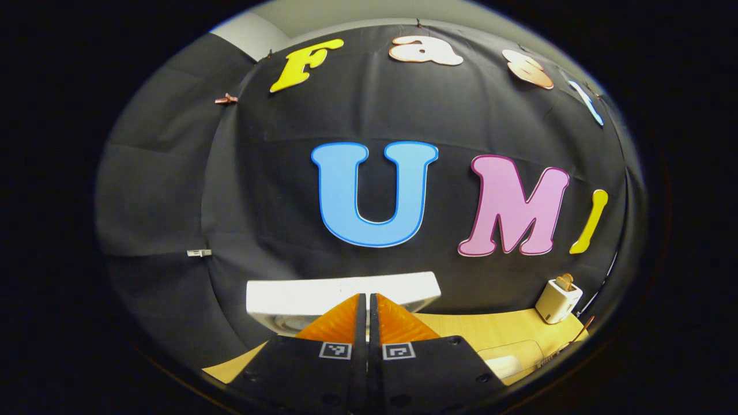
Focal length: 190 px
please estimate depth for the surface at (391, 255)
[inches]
Approximately 20.0 inches.
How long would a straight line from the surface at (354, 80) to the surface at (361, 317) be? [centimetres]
The distance is about 60.9 centimetres.
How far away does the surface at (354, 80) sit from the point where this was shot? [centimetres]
It's about 41.6 centimetres away.
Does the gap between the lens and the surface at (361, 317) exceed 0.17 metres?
no
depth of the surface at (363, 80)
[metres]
The camera is 0.409 metres from the surface at (363, 80).
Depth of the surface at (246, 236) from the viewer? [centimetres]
About 61.3 centimetres from the camera.
